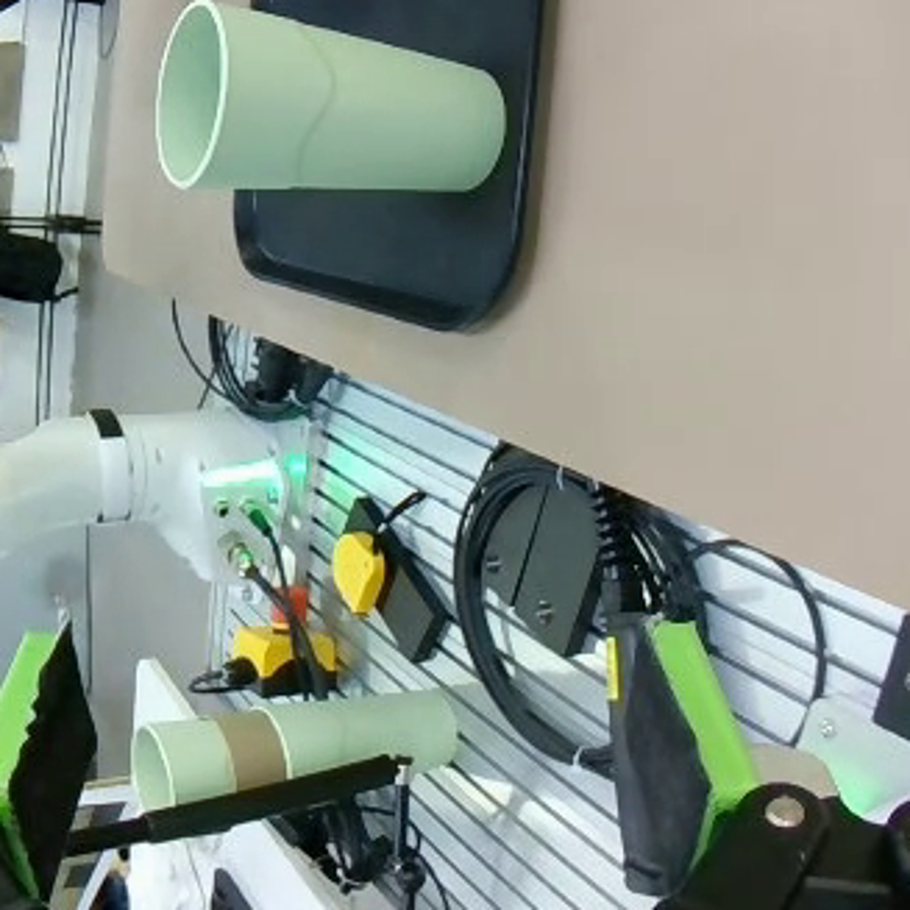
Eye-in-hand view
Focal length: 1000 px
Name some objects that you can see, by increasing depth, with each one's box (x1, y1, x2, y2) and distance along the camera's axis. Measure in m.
1. light green cup: [159, 0, 506, 192]; 0.413 m
2. light green cup: [131, 690, 459, 810]; 0.695 m

